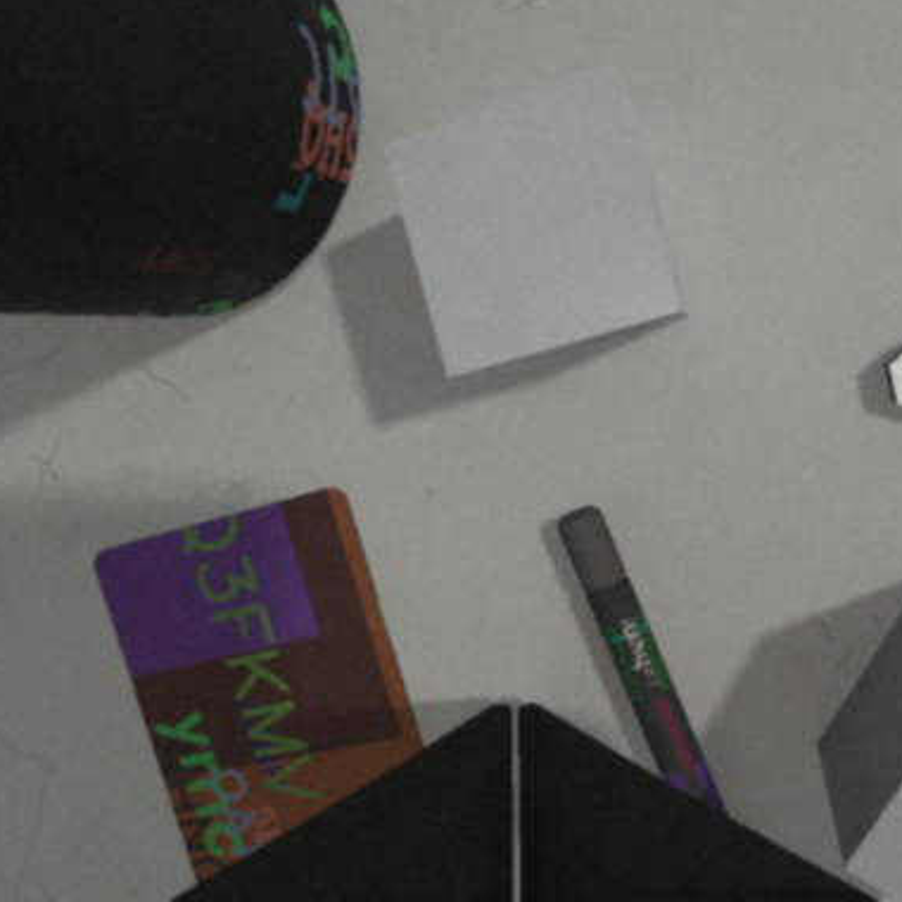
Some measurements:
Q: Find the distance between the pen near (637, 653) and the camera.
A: around 133 mm
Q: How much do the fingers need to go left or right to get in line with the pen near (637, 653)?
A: right: 19 mm
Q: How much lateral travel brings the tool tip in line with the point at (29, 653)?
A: left: 96 mm
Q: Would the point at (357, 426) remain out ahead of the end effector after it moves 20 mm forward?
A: no
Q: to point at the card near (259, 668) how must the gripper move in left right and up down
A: left: 46 mm, up: 8 mm
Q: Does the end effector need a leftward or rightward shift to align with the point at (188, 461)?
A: left
